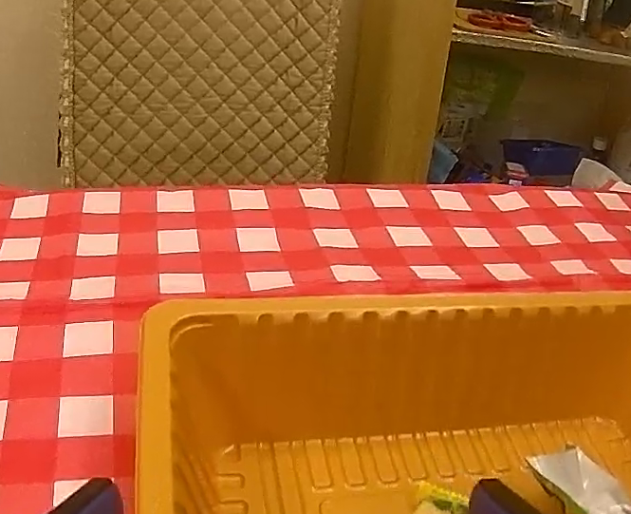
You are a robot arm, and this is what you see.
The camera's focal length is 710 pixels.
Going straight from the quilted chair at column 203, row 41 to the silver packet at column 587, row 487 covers 90.4 centimeters.
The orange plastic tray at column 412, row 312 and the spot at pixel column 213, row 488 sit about 11.8 centimeters from each other.
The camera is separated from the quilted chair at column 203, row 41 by 102.5 centimeters.
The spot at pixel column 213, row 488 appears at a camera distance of 28.9 centimeters.
